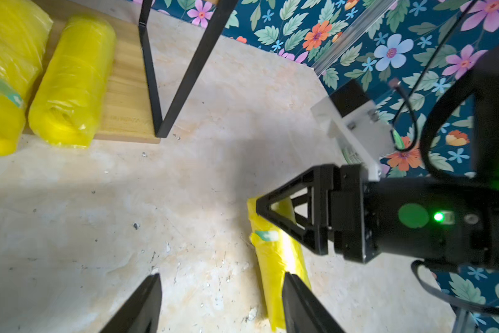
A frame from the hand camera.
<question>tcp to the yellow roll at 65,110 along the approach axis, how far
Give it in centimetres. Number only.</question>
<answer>11.1</answer>
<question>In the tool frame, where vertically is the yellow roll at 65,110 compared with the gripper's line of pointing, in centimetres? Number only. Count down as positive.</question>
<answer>-5.0</answer>
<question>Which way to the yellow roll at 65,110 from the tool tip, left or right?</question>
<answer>left</answer>
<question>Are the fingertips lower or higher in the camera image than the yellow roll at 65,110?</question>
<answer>lower</answer>
